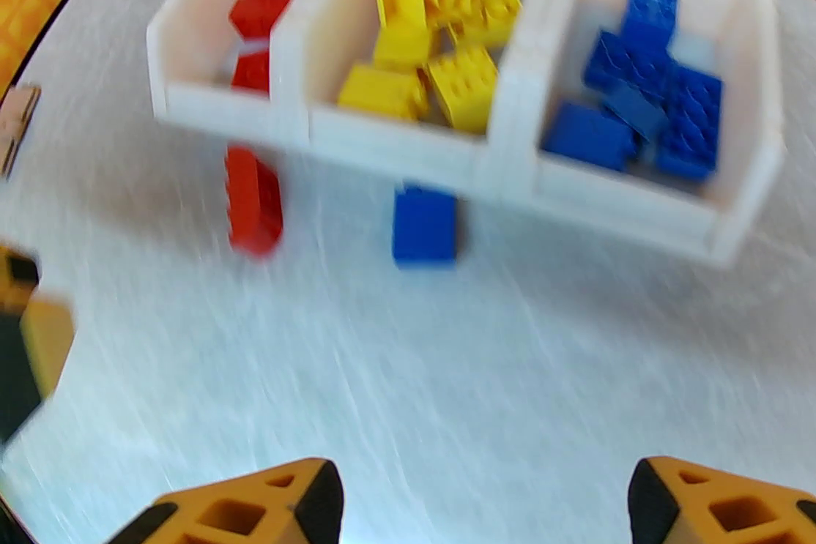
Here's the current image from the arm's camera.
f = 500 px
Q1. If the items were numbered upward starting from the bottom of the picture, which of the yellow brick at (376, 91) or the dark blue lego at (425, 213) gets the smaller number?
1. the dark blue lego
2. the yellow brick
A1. 1.

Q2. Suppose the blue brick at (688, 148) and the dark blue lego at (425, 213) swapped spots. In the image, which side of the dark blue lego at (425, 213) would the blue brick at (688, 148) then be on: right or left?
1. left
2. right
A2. 1.

